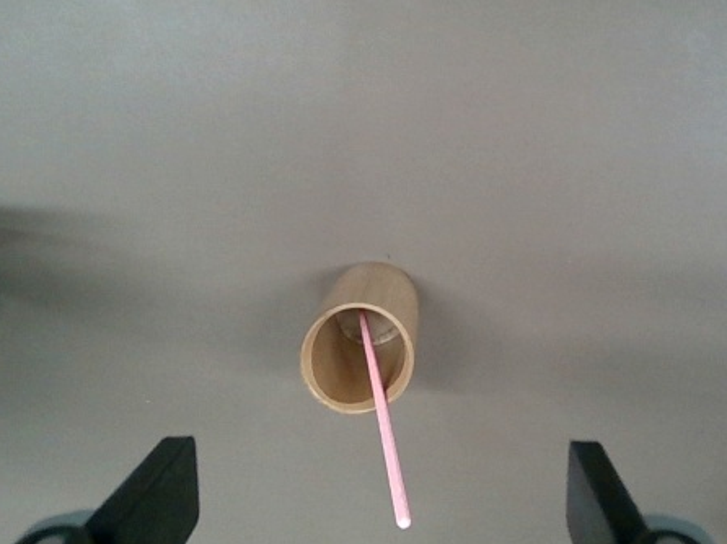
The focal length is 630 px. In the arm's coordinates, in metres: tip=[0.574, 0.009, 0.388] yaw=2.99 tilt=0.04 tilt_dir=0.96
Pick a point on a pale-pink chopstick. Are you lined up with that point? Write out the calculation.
Pale-pink chopstick: pixel (388, 445)
Where the gripper would land: (421, 227)
Error right in the image: about -0.017 m
Error up in the image: about -0.111 m
Image right, in the arm's axes = (cos(yaw), sin(yaw)) = (cos(2.99), sin(2.99)) = (-0.989, 0.151)
Image up, in the arm's axes = (-sin(yaw), cos(yaw)) = (-0.151, -0.989)
Move = error right * image right + error up * image up = -0.017 * (-0.989, 0.151) + (-0.111) * (-0.151, -0.989) = (0.034, 0.107) m
Target = tip + move = (0.574, 0.009) + (0.034, 0.107) = (0.608, 0.116) m
Length of the move = sqrt(0.034^2 + 0.107^2) = 0.112 m
Lined up (within 0.02 m)? 0.112 >= 0.02, so no
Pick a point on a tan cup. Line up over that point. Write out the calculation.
Tan cup: pixel (334, 368)
Where the gripper would land: (421, 227)
Error right in the image: about -0.065 m
Error up in the image: about -0.094 m
Image right, in the arm's axes = (cos(yaw), sin(yaw)) = (cos(2.99), sin(2.99)) = (-0.989, 0.151)
Image up, in the arm's axes = (-sin(yaw), cos(yaw)) = (-0.151, -0.989)
Move = error right * image right + error up * image up = -0.065 * (-0.989, 0.151) + (-0.094) * (-0.151, -0.989) = (0.078, 0.083) m
Target = tip + move = (0.574, 0.009) + (0.078, 0.083) = (0.652, 0.092) m
Length of the move = sqrt(0.078^2 + 0.083^2) = 0.114 m
Lined up already (within 0.02 m)? 0.114 >= 0.02, so no
